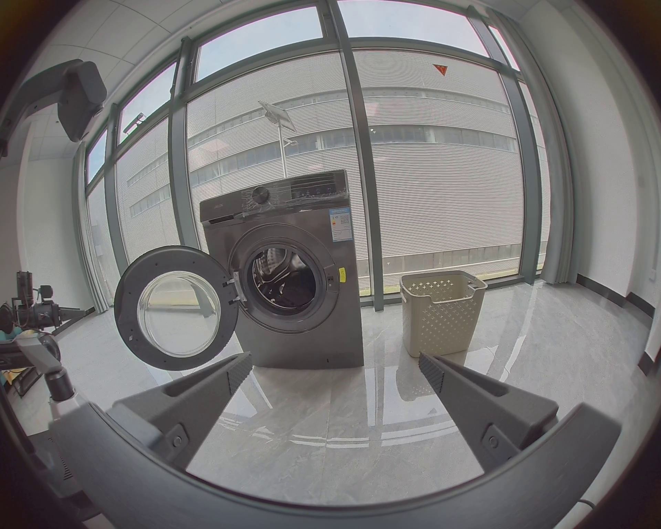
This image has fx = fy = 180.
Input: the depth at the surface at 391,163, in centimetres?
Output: approx. 104.6cm
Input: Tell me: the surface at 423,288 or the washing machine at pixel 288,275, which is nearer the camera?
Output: the washing machine at pixel 288,275
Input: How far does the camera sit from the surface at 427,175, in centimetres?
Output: approx. 105.3cm
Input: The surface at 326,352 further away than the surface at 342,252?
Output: yes
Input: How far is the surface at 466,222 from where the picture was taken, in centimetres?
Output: approx. 112.6cm
